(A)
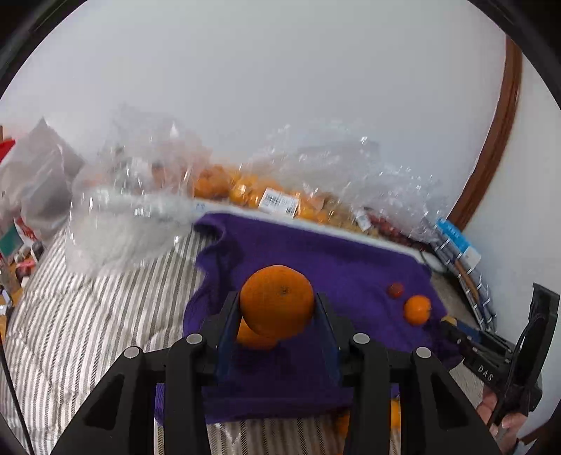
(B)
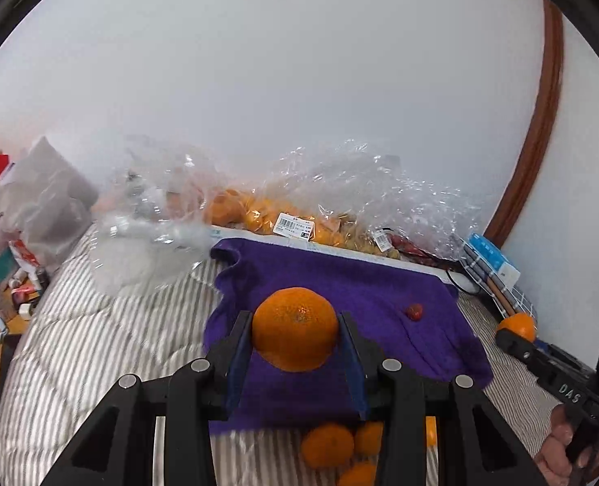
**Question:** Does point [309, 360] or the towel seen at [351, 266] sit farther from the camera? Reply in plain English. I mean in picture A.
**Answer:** the towel seen at [351, 266]

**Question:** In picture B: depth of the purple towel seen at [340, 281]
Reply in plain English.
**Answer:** Around 338 millimeters.

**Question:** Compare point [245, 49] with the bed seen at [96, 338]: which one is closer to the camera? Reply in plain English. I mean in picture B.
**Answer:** The bed seen at [96, 338] is closer to the camera.

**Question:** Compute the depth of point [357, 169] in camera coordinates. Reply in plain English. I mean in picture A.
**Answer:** The camera is 391 millimeters from point [357, 169].

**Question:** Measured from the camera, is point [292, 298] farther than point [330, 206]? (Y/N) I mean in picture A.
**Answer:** N

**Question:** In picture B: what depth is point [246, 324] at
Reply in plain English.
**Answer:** Its depth is about 103 millimeters.

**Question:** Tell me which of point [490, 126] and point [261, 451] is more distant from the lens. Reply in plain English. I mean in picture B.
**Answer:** Point [490, 126] is the more distant one.

